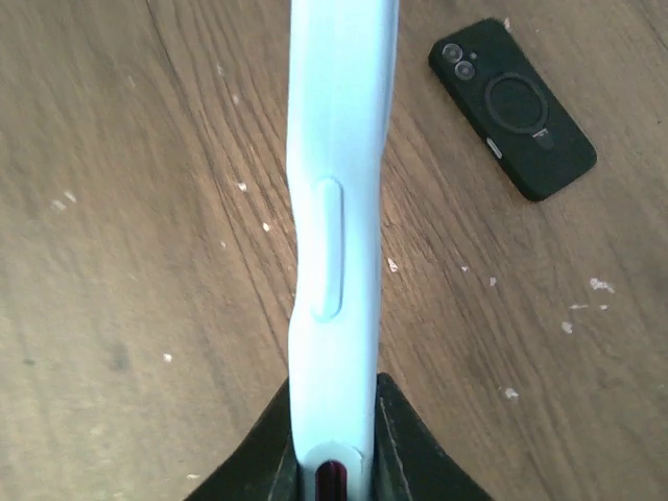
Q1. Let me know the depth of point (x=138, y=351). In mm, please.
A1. Its depth is about 245 mm.

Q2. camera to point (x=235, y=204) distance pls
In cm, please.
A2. The camera is 27.6 cm from point (x=235, y=204).

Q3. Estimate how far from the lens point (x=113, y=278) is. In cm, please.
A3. Roughly 25.2 cm from the viewpoint.

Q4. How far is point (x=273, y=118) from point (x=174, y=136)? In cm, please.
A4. Straight line: 7.1 cm.

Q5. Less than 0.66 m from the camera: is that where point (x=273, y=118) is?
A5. Yes

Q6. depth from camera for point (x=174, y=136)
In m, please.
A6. Its depth is about 0.281 m.

